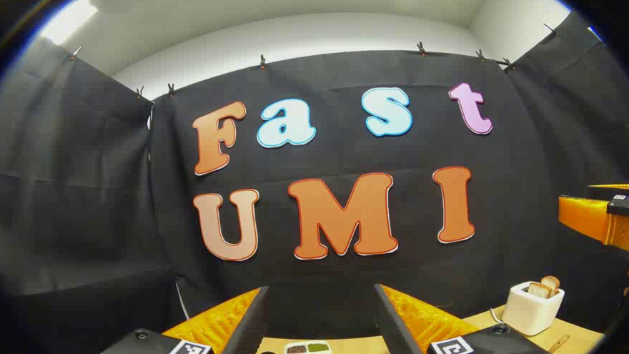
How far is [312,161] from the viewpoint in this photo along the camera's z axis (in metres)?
0.836

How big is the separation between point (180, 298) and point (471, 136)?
153.5cm

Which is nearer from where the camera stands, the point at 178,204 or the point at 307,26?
the point at 178,204

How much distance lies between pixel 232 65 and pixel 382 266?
1366 millimetres

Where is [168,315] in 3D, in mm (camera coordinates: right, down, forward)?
(-697, 722, 717)

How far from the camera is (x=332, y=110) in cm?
87.2

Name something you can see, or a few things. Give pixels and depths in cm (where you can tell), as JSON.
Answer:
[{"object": "small white divided dish", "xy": [309, 350], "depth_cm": 56.9}, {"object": "white toaster", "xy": [535, 307]}]

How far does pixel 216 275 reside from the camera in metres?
0.870

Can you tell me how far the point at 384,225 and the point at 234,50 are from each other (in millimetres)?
1418

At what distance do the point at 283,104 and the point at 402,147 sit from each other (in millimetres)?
524

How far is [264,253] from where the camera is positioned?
2.648 ft

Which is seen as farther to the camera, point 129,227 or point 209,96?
point 209,96

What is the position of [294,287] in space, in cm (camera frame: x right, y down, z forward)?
(-7.7, 46.3, 75.7)

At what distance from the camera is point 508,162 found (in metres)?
0.634

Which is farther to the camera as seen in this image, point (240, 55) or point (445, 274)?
point (240, 55)

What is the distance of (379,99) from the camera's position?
0.836 meters

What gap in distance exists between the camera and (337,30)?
1.191 m

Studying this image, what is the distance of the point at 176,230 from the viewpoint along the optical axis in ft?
2.958
